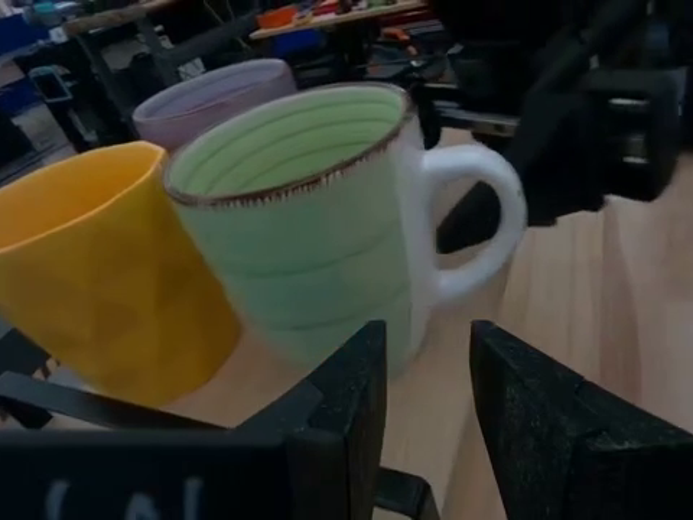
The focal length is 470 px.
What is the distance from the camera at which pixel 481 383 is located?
0.091m

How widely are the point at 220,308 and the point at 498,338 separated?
0.536ft

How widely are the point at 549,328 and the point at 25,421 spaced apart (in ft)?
1.123

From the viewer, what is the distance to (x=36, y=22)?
11.913 ft

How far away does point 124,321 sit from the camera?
0.187 m

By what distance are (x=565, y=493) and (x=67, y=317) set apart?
0.175 metres

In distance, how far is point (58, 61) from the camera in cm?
361.8

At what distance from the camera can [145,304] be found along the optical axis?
0.189m

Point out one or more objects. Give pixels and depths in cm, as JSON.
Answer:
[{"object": "white handle", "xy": [469, 217], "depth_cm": 19.0}]

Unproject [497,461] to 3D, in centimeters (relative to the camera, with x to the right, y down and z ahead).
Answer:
(2.8, 3.8, 8.5)

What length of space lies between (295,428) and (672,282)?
0.415 metres

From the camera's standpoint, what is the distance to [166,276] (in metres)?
0.193

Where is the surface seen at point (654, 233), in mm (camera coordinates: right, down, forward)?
(294, -26, 418)

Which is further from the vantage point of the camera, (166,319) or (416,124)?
(166,319)

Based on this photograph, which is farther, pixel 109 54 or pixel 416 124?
pixel 109 54

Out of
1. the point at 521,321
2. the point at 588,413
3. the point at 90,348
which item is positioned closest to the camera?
the point at 588,413

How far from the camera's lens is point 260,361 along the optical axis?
226mm

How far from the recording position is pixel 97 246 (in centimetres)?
16.9
